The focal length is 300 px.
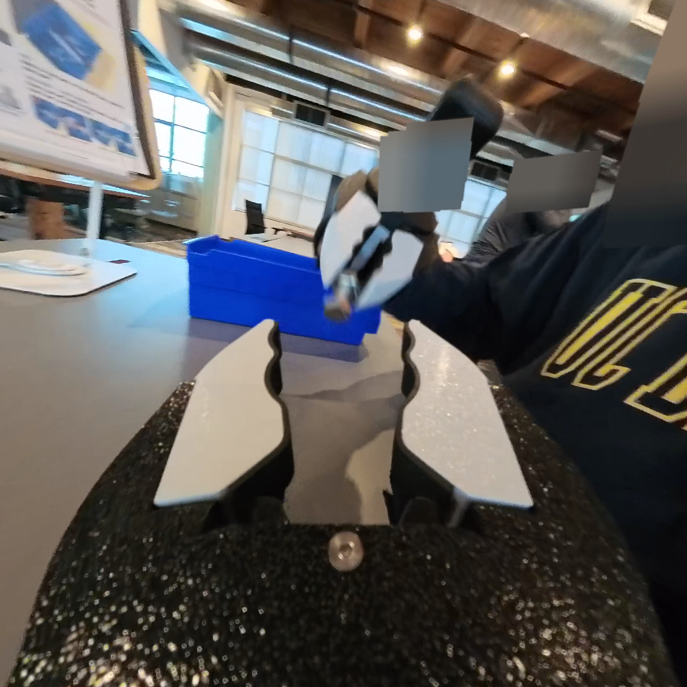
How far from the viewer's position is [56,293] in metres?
0.381

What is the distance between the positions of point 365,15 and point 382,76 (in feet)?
2.230

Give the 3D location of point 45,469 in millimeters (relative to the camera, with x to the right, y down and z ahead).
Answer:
(-170, 72, 170)

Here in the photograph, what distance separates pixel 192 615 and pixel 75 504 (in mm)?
172

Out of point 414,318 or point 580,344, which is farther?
point 414,318

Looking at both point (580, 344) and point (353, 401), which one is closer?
point (580, 344)

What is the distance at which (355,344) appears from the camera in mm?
504

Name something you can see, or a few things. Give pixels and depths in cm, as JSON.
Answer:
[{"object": "bolt", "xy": [340, 307], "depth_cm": 17.3}, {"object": "sign stand", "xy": [63, 83], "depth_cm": 40.8}, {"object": "blue plastic bin", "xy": [255, 280], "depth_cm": 41.7}, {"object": "grey table", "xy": [82, 353], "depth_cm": 28.3}]

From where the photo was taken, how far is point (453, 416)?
0.263 feet

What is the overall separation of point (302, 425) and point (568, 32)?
3464 millimetres

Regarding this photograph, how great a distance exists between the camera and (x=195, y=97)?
4.762 metres

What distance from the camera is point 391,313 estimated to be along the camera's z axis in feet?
1.250

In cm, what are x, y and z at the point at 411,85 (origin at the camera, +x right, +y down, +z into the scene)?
(88.9, -332.0, 385.4)

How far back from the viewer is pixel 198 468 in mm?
66

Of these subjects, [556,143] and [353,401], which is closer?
[353,401]

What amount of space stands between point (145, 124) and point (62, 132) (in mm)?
143

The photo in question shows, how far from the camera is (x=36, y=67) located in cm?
38.2

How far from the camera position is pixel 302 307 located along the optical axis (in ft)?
1.470
